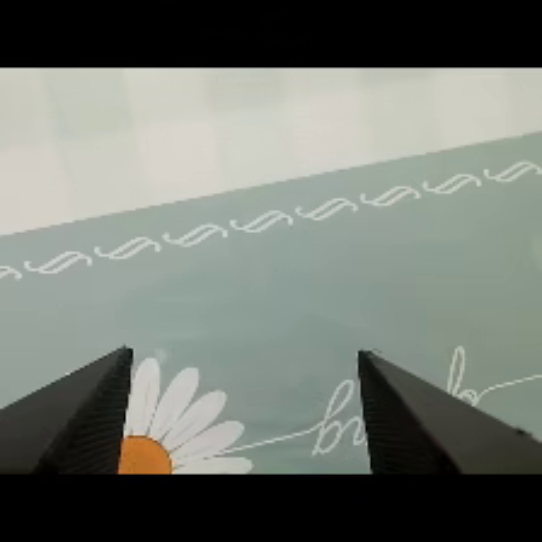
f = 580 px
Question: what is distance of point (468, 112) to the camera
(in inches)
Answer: 12.2 inches

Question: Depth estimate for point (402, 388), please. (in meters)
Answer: 0.099 meters

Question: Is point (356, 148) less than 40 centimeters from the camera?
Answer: yes

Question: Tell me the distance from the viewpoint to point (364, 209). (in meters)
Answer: 0.307 meters

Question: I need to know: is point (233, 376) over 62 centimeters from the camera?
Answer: no

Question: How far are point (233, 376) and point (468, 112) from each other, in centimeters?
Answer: 18.7 centimeters

